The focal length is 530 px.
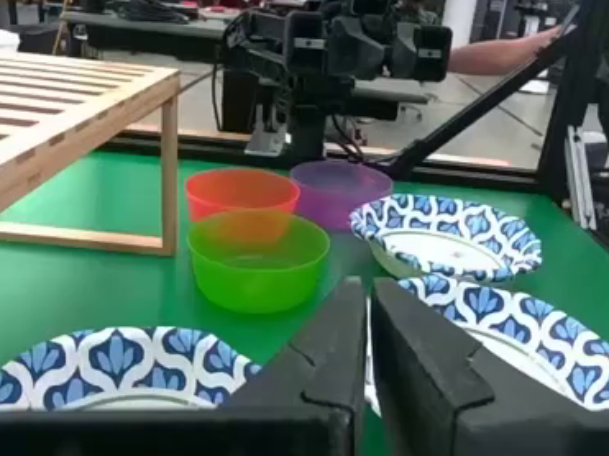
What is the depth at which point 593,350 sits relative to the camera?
347 mm

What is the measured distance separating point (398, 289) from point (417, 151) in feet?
2.248

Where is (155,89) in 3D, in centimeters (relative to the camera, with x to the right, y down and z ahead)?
(-10.7, -10.0, 38.0)

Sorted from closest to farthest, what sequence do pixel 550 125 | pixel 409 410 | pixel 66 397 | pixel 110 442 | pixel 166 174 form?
pixel 110 442, pixel 409 410, pixel 66 397, pixel 166 174, pixel 550 125

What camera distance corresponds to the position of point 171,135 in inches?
17.89

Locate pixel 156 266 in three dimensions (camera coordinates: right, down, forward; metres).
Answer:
(-0.130, 0.034, 0.474)

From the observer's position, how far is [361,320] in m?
0.085

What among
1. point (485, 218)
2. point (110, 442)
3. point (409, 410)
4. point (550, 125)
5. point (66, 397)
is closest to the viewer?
point (110, 442)

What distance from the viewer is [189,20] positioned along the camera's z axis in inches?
47.64

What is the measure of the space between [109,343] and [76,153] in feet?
0.373

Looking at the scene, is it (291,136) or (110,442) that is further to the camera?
(291,136)

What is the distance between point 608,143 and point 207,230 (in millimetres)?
610

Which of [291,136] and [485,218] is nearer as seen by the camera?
[485,218]

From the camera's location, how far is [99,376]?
0.305 metres

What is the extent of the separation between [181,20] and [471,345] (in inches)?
48.02

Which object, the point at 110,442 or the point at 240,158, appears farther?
the point at 240,158

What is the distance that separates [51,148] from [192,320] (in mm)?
204

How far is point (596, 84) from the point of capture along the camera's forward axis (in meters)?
0.724

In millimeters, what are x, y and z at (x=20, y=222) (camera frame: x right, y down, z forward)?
(-279, -6, 528)

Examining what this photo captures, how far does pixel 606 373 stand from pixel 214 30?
97.8 centimetres

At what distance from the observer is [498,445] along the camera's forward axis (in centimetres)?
4.9

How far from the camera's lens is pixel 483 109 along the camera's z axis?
28.41 inches

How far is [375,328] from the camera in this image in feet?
0.304
